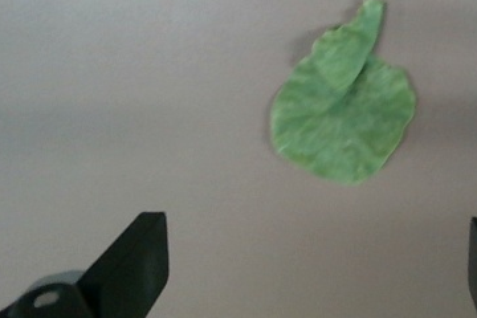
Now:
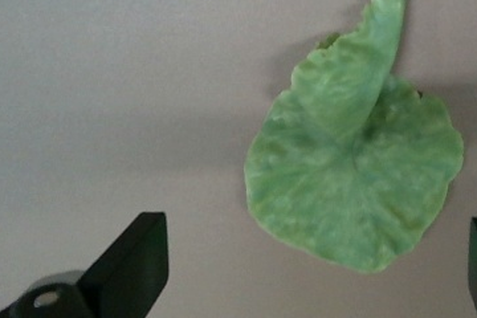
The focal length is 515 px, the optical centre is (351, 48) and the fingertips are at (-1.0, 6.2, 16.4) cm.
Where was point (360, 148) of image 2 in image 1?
[348, 102]
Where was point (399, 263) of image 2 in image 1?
[369, 183]
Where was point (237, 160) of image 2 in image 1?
[265, 108]
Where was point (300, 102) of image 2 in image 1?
[314, 65]
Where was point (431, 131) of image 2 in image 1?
[395, 92]
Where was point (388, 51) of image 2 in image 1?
[371, 36]
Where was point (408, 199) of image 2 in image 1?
[378, 137]
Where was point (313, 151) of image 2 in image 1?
[318, 101]
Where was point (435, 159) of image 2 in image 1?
[396, 111]
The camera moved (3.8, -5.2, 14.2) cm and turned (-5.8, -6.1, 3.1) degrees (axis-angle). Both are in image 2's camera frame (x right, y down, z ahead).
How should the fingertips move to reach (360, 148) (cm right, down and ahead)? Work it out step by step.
Match in image 1: (348, 102)
Lens distortion: small
Corrected for the turn = (348, 102) rotated by (5.8, 6.1, -3.1) degrees = (404, 48)
Parallax in y = 48 - 148 = -100 px
Pixels from centre = 48 - 48 = 0 px
Depth = (focal length · move down - pixels from centre · move ahead) / parallax = (515 · (-5.2) - 0 · 14.2) / (-100) = (-2678 - 0) / (-100) = -2678 / (-100) = 26.8 cm
Right of the camera = (x - centre x) · depth / focal length = (360 - 351) · 26.8 / 515 = 0.5 cm
Down from the camera = (y - centre y) · depth / focal length = (148 - 48) · 26.8 / 515 = 5.2 cm
Offset = (right, down, depth) - fingertips = (0.5, 5.2, 26.8) - (-1.0, 6.2, 16.4) = (1.5, -1.0, 10.4) cm
If I closed now, would that point be between the fingertips? no
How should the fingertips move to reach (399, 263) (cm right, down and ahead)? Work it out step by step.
Match in image 1: (369, 183)
Lens distortion: small
Corrected for the turn = (369, 183) rotated by (5.8, 6.1, -3.1) degrees = (429, 127)
Parallax in y = 127 - 263 = -136 px
Pixels from centre = 127 - 48 = 79 px
Depth = (focal length · move down - pixels from centre · move ahead) / parallax = (515 · (-5.2) - 79 · 14.2) / (-136) = (-2678 - 1121.8) / (-136) = -3799.8 / (-136) = 27.9 cm
Right of the camera = (x - centre x) · depth / focal length = (399 - 351) · 27.9 / 515 = 2.6 cm
Down from the camera = (y - centre y) · depth / focal length = (263 - 48) · 27.9 / 515 = 11.6 cm
Offset = (right, down, depth) - fingertips = (2.6, 11.6, 27.9) - (-1.0, 6.2, 16.4) = (3.6, 5.4, 11.5) cm
If I closed now, would that point be between the fingertips? no
